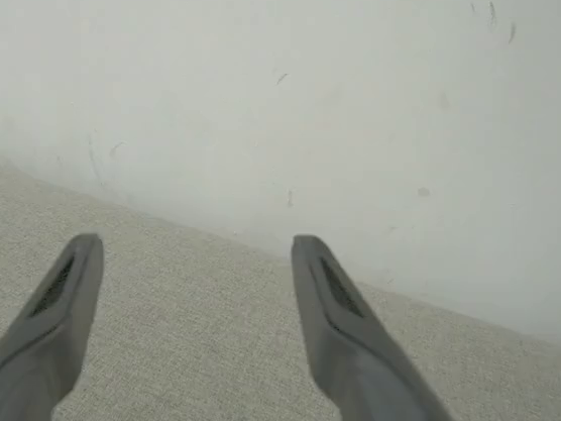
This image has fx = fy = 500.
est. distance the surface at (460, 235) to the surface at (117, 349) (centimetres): 34.2
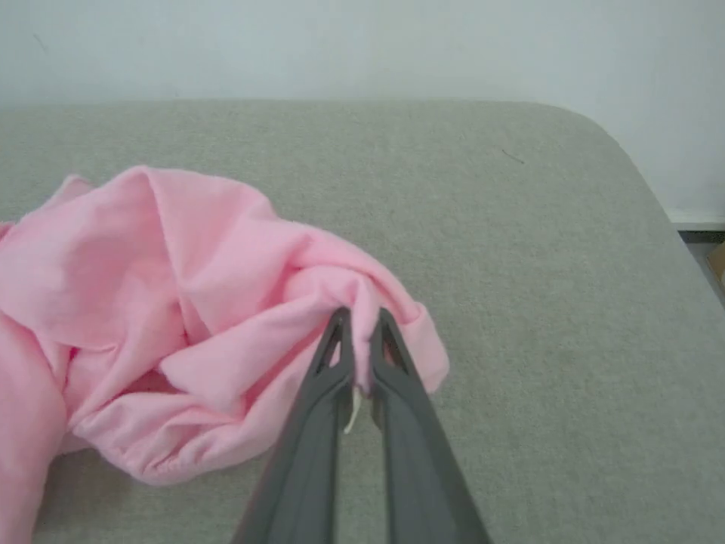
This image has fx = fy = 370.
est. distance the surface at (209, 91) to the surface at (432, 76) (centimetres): 25.6
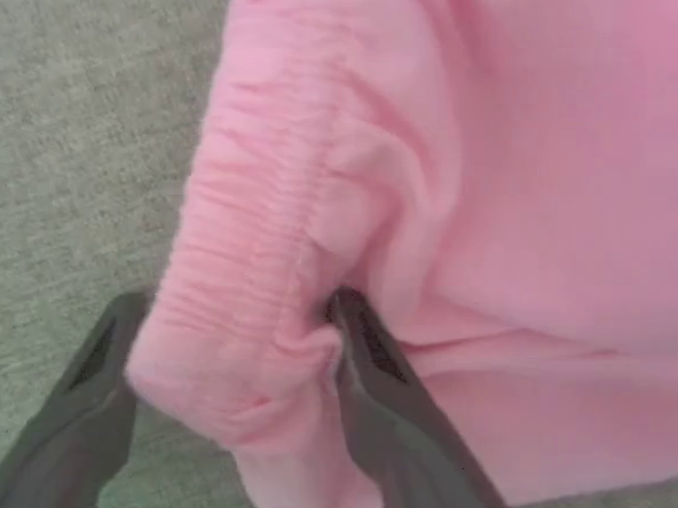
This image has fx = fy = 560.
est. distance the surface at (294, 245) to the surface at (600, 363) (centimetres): 5.9
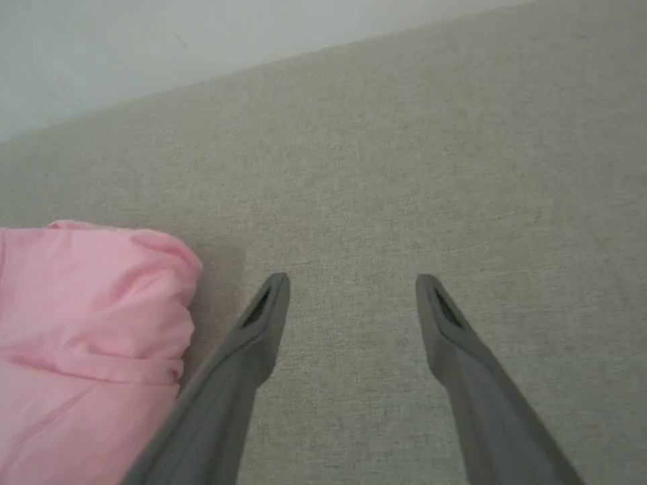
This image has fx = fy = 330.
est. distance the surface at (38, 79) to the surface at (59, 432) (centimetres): 61.3
